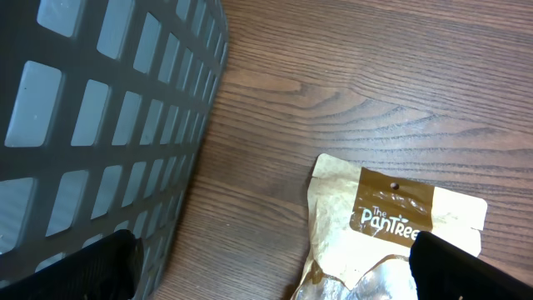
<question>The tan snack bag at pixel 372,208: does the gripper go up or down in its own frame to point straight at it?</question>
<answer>Down.</answer>
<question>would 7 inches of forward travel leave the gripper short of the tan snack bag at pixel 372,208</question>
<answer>No.</answer>
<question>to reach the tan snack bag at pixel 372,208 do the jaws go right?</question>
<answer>Yes.</answer>
